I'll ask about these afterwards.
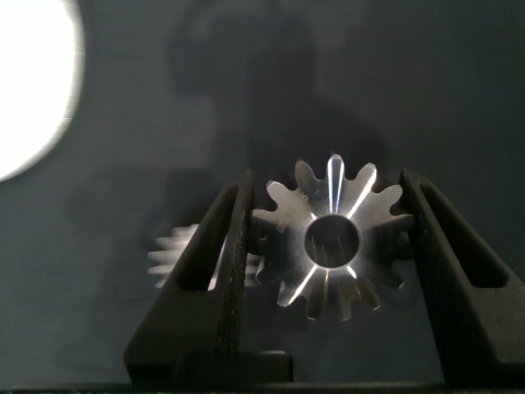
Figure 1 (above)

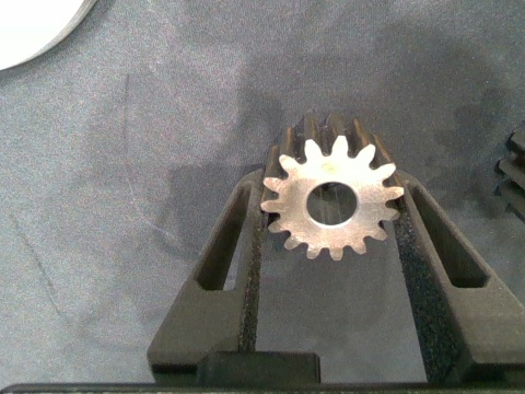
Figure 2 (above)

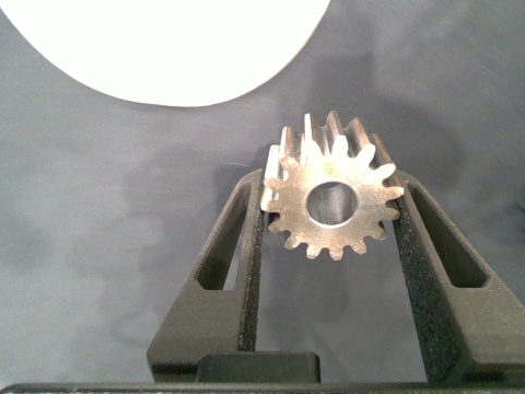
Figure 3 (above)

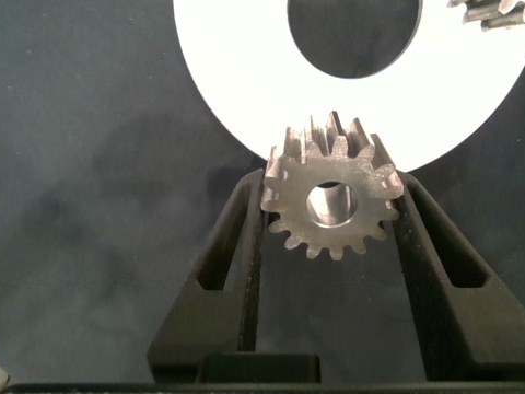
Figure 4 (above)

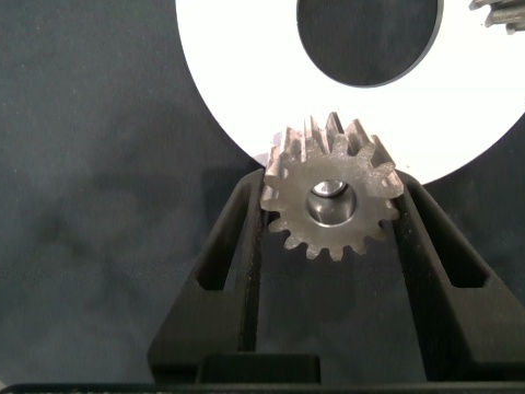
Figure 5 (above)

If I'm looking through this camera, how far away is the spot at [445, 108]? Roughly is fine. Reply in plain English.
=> Measured from the camera, the spot at [445, 108] is 13 centimeters away.
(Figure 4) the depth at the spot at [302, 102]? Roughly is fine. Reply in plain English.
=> From where the picture was taken, the spot at [302, 102] is about 15 centimeters away.
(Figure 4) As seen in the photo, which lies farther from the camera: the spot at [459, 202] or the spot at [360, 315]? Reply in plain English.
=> Of the spot at [459, 202] and the spot at [360, 315], the camera is farther from the spot at [360, 315].
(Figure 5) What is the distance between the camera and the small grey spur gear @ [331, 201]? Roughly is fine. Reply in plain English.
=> The estimated depth of the small grey spur gear @ [331, 201] from the camera is 11 centimeters.
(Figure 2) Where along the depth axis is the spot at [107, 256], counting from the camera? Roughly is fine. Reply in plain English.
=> Judging by eye, the spot at [107, 256] is 15 centimeters from the camera.
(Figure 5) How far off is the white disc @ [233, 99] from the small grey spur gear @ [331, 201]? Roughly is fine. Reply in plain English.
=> The distance of the small grey spur gear @ [331, 201] from the white disc @ [233, 99] is about 6 centimeters.
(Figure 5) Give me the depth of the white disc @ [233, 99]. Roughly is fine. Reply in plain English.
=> Judging by eye, the white disc @ [233, 99] is 14 centimeters from the camera.
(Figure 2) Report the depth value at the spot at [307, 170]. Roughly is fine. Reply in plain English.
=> The photo places the spot at [307, 170] at a depth of 10 centimeters.
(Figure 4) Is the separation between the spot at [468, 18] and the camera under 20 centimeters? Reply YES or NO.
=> YES
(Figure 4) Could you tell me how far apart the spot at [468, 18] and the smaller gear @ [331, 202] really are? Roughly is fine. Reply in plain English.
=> The distance of the spot at [468, 18] from the smaller gear @ [331, 202] is about 9 centimeters.
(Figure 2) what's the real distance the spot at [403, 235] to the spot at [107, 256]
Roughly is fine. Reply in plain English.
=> Measured in 3D, the distance from the spot at [403, 235] to the spot at [107, 256] is 12 centimeters.
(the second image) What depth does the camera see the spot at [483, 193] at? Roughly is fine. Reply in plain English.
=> The spot at [483, 193] sits 12 centimeters from the camera.
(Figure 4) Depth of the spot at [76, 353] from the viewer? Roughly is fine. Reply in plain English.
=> Along the camera's viewing axis, the spot at [76, 353] is 23 centimeters out.
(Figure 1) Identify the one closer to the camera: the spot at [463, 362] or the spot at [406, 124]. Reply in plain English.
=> In the comparison between the spot at [463, 362] and the spot at [406, 124], the closer to the camera is the spot at [463, 362].
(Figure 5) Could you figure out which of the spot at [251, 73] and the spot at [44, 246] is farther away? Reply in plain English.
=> Seen from the camera, of the spot at [251, 73] and the spot at [44, 246] the further one is the spot at [44, 246].
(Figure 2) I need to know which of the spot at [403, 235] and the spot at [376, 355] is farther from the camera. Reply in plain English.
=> Between the spot at [403, 235] and the spot at [376, 355], the one lying at greater depth is the spot at [376, 355].
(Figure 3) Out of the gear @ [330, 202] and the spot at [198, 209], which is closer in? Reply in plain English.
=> Of the gear @ [330, 202] and the spot at [198, 209], the shallower in depth is the gear @ [330, 202].
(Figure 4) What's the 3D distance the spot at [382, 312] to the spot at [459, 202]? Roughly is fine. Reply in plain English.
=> The segment joining the spot at [382, 312] and the spot at [459, 202] has a length of 7 centimeters.
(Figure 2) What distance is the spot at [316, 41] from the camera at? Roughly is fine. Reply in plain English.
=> The spot at [316, 41] sits 10 centimeters from the camera.
